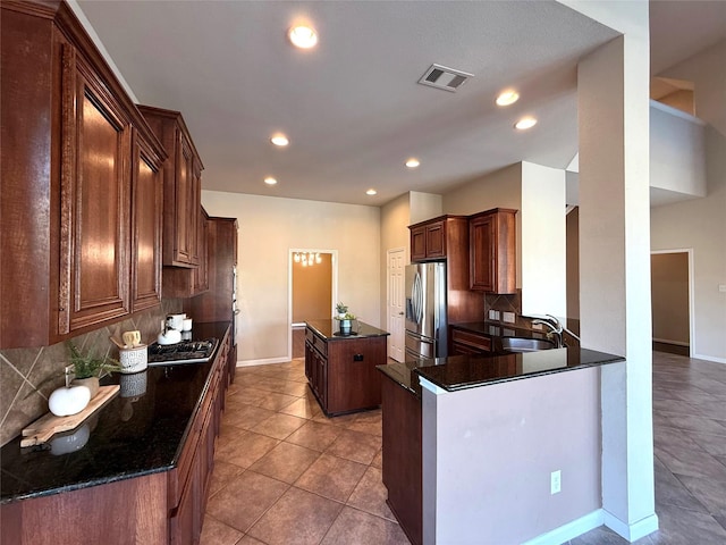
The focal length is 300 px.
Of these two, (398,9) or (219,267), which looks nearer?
(398,9)

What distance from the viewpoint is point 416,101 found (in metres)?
2.39

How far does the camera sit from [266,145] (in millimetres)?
3219

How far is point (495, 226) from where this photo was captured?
12.2 ft

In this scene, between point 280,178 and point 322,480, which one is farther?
point 280,178

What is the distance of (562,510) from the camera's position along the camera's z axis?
1.70 metres

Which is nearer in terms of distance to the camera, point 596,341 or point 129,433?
point 129,433

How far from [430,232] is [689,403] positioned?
11.9 feet

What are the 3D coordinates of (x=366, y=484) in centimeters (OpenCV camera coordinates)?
(3, 155, 221)

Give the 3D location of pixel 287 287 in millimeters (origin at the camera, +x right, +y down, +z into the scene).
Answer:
(-1362, 277, 5434)

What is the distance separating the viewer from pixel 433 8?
5.03 ft

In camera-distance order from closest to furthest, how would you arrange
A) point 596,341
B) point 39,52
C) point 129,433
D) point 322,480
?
point 39,52 < point 129,433 < point 596,341 < point 322,480

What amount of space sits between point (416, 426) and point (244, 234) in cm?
452

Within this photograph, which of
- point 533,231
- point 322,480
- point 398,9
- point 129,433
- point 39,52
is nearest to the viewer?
point 39,52

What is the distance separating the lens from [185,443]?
120 centimetres

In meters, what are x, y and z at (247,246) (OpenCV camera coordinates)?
(-2.00, -0.44, 5.22)

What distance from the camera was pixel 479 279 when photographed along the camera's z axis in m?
3.98

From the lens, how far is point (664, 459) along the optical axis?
2482 mm

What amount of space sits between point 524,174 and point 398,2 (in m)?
2.87

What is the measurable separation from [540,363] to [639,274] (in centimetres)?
76

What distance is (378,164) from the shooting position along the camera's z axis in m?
3.77

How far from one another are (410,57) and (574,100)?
151cm

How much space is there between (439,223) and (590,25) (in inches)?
103
